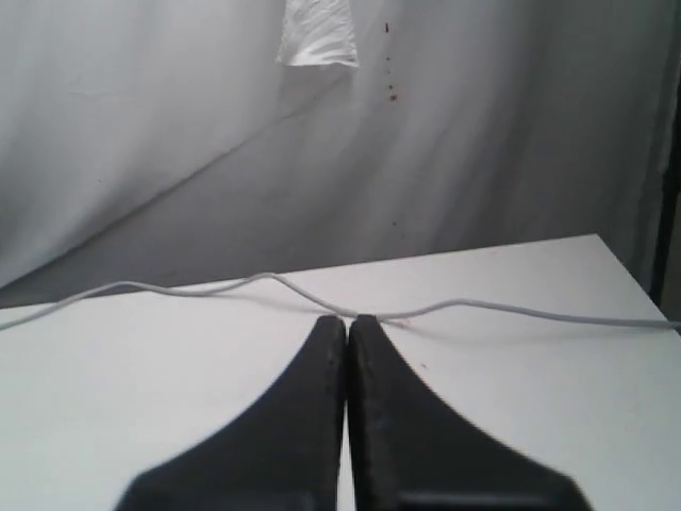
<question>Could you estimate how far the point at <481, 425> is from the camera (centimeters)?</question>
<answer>About 48.2 cm from the camera.</answer>
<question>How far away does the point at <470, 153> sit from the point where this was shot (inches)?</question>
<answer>Maybe 36.3 in.</answer>
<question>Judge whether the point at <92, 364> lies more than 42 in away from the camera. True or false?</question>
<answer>false</answer>
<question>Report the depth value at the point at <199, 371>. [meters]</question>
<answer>I'd estimate 0.589 m.</answer>
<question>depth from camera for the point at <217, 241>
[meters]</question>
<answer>That's 0.996 m.</answer>
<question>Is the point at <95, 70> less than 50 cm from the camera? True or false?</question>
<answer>false</answer>
